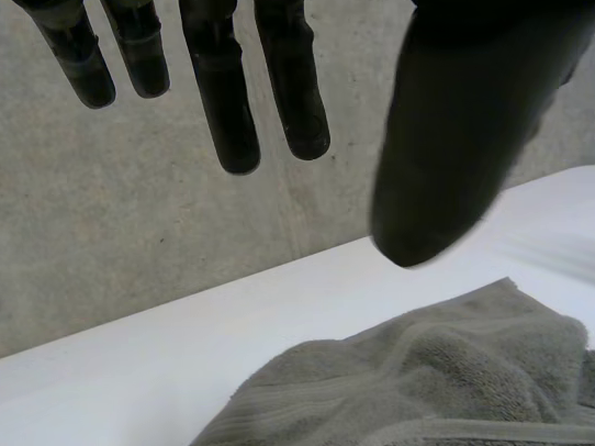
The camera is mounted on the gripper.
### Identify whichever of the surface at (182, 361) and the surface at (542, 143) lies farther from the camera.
The surface at (542, 143)

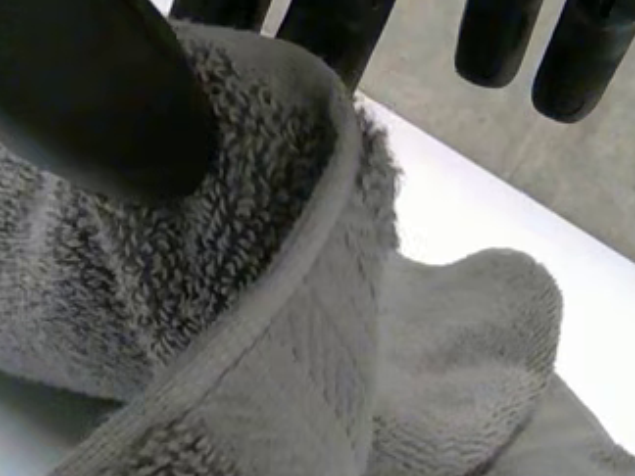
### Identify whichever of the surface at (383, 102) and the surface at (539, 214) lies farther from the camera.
The surface at (383, 102)

